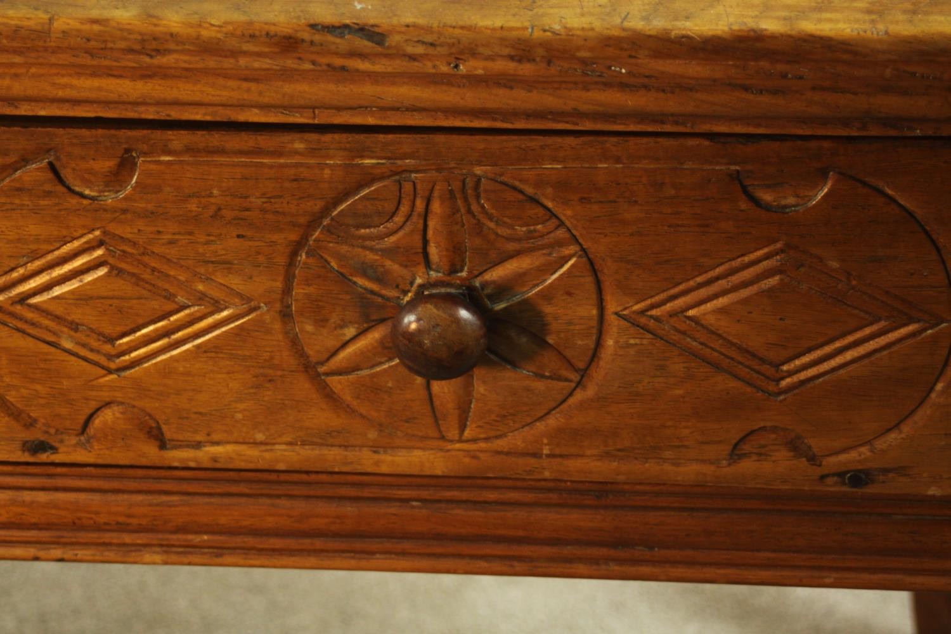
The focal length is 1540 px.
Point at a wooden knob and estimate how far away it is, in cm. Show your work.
Position in the image: (439, 335)
Edge pixels: (392, 333), (488, 338)
Span in pixels = sqrt((488 - 392)^2 + (338 - 333)^2) = 96 px
Physical span: about 3.1 cm
Depth = focal length * physical span / span in pixels = 1540 * 3.1 / 96 = 49.7 cm
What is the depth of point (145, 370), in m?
0.55
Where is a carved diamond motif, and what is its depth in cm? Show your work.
Position in the image: (781, 319)
Edge pixels: (618, 314), (941, 322)
Span in pixels = sqrt((941 - 618)^2 + (322 - 314)^2) = 323 px
Physical span: about 11.0 cm
Depth = focal length * physical span / span in pixels = 1540 * 11.0 / 323 = 52.4 cm
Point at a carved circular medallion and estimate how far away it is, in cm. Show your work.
Position in the image: (432, 264)
Edge pixels: (295, 275), (597, 331)
Span in pixels = sqrt((597 - 295)^2 + (331 - 275)^2) = 307 px
Physical span: about 10.6 cm
Depth = focal length * physical span / span in pixels = 1540 * 10.6 / 307 = 53.2 cm
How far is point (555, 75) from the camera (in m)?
0.49
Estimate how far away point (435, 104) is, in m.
0.50
